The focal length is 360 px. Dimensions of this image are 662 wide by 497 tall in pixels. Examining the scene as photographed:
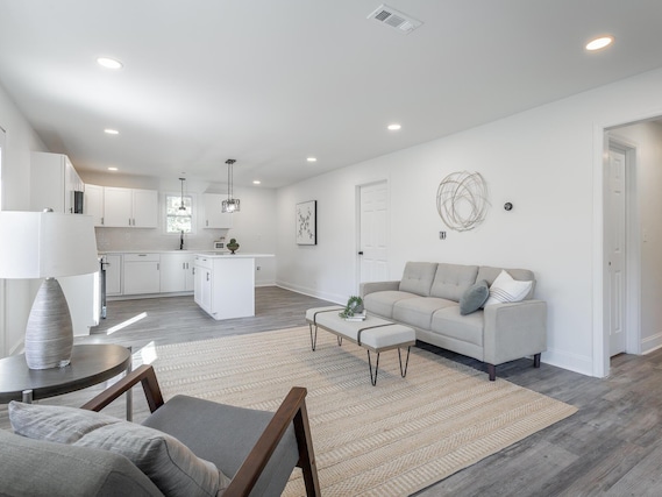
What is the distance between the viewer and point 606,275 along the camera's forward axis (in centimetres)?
308

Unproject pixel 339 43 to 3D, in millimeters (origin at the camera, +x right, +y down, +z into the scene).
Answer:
(58, -1379, 2437)

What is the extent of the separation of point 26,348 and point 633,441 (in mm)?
3233

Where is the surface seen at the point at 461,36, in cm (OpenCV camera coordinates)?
(84, -137, 230)

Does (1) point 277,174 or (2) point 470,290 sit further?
(1) point 277,174

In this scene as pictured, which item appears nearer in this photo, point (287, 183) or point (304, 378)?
point (304, 378)

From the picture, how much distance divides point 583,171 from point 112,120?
4.80 m

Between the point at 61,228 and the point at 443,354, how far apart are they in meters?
3.33

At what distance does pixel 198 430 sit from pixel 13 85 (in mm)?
3555

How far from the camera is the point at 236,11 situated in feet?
6.94

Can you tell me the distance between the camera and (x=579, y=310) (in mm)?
3148

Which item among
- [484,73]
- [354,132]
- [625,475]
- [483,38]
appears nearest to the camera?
[625,475]

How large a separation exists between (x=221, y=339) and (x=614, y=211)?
4.43 meters

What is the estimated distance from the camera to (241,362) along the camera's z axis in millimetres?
3480

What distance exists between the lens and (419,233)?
490 cm

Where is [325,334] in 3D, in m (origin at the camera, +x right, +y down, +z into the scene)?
(-0.06, 1.05, 4.42)

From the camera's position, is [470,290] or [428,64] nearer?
[428,64]

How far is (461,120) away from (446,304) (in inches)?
79.2

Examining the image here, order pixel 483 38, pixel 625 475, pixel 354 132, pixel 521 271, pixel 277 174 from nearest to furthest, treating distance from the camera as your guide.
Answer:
pixel 625 475, pixel 483 38, pixel 521 271, pixel 354 132, pixel 277 174

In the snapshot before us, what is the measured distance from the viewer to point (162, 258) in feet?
24.5

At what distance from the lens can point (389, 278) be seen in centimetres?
550

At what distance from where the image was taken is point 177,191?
8.14 m

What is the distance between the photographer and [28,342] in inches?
65.6
